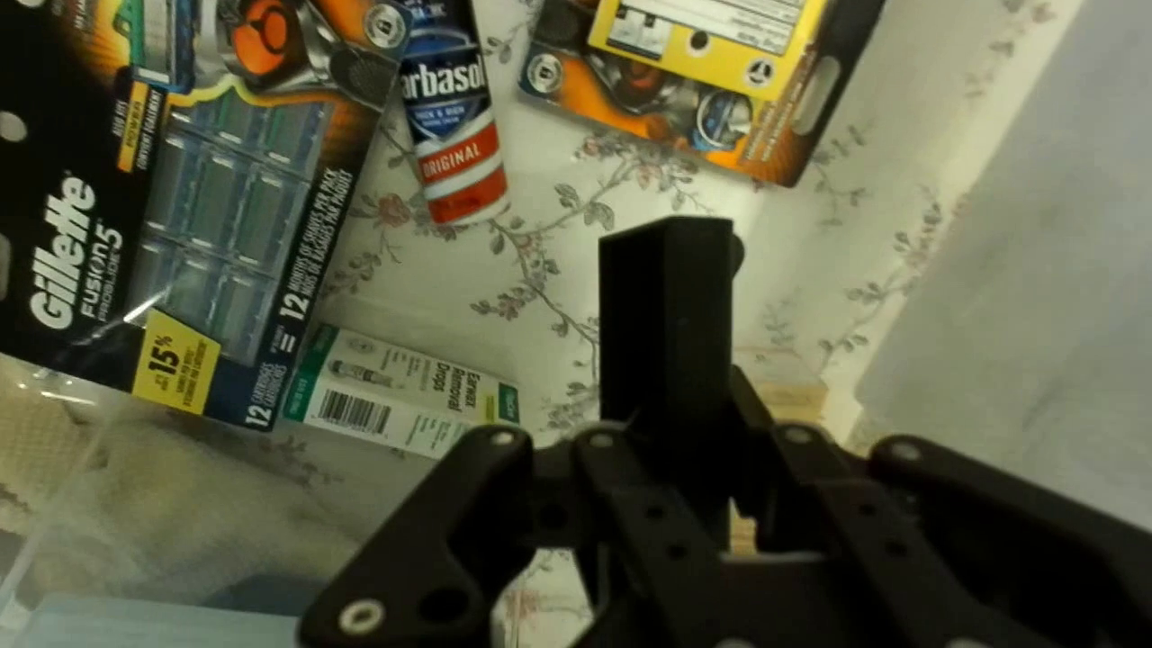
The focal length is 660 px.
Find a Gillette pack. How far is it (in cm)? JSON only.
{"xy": [714, 75], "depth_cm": 25.3}
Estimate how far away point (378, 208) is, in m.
0.300
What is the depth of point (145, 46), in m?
0.237
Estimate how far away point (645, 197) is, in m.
0.311
